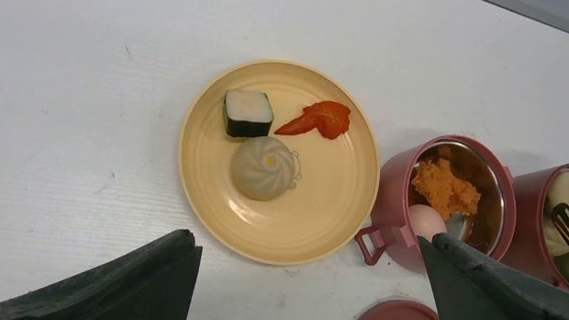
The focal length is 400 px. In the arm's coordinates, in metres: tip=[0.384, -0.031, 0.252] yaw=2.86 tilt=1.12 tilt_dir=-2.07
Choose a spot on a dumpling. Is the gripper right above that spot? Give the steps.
Dumpling: at (263, 162)
Going straight down, the gripper lands at: (217, 258)
Error right in the picture ≈ 0.030 m
Error up in the picture ≈ 0.085 m
Picture right, in the arm's axes = (cos(yaw), sin(yaw)) = (cos(2.86), sin(2.86)) = (-0.961, 0.278)
Picture up, in the arm's axes = (-sin(yaw), cos(yaw)) = (-0.278, -0.961)
Move = error right * picture right + error up * picture up = 0.030 * (-0.961, 0.278) + 0.085 * (-0.278, -0.961) = (-0.052, -0.073) m
Goal = tip + move = (0.384, -0.031) + (-0.052, -0.073) = (0.332, -0.104) m
Distance to move = sqrt((-0.052)^2 + (-0.073)^2) = 0.090 m
Lined up (within 0.02 m)? 0.090 >= 0.02, so no
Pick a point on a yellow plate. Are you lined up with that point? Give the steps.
Yellow plate: at (291, 230)
Going straight down, the gripper lands at: (217, 258)
Error right in the picture ≈ 0.069 m
Error up in the picture ≈ 0.028 m
Picture right, in the arm's axes = (cos(yaw), sin(yaw)) = (cos(2.86), sin(2.86)) = (-0.961, 0.278)
Picture up, in the arm's axes = (-sin(yaw), cos(yaw)) = (-0.278, -0.961)
Move = error right * picture right + error up * picture up = 0.069 * (-0.961, 0.278) + 0.028 * (-0.278, -0.961) = (-0.074, -0.008) m
Goal = tip + move = (0.384, -0.031) + (-0.074, -0.008) = (0.310, -0.039) m
Distance to move = sqrt((-0.074)^2 + (-0.008)^2) = 0.074 m
Lined up (within 0.02 m)? 0.074 >= 0.02, so no
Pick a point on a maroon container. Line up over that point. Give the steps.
Maroon container: at (529, 257)
Going straight down, the gripper lands at: (217, 258)
Error right in the picture ≈ 0.313 m
Error up in the picture ≈ 0.003 m
Picture right, in the arm's axes = (cos(yaw), sin(yaw)) = (cos(2.86), sin(2.86)) = (-0.961, 0.278)
Picture up, in the arm's axes = (-sin(yaw), cos(yaw)) = (-0.278, -0.961)
Move = error right * picture right + error up * picture up = 0.313 * (-0.961, 0.278) + 0.003 * (-0.278, -0.961) = (-0.302, 0.084) m
Goal = tip + move = (0.384, -0.031) + (-0.302, 0.084) = (0.082, 0.053) m
Distance to move = sqrt((-0.302)^2 + 0.084^2) = 0.313 m
Lined up before moving (within 0.02 m)? 0.313 >= 0.02, so no
